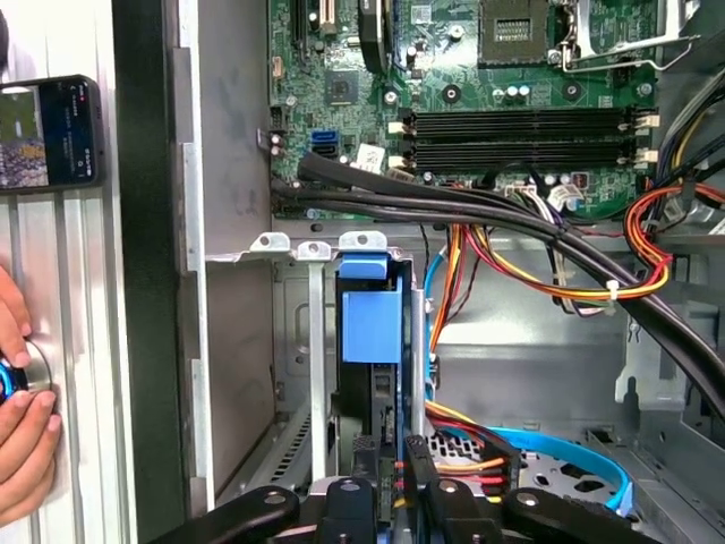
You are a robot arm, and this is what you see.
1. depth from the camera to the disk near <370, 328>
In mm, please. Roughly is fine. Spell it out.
one hundred sixty-three millimetres
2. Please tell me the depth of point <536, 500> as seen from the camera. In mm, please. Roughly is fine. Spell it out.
one hundred five millimetres
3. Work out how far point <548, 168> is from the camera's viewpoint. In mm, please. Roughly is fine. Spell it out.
two hundred eighty-two millimetres
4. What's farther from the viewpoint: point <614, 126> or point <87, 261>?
point <87, 261>
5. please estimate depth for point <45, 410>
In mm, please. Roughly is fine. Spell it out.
three hundred forty-three millimetres
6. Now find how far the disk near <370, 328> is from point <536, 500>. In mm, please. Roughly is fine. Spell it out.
seventy-seven millimetres
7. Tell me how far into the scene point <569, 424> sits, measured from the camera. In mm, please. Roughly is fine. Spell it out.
three hundred thirteen millimetres
